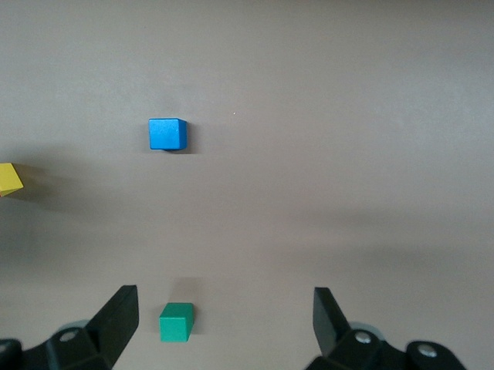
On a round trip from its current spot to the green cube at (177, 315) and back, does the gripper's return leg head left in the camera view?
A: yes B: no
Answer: B: no
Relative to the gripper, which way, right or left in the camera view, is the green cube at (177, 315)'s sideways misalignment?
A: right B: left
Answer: B: left
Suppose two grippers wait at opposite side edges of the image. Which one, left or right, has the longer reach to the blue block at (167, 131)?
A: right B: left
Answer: A: right
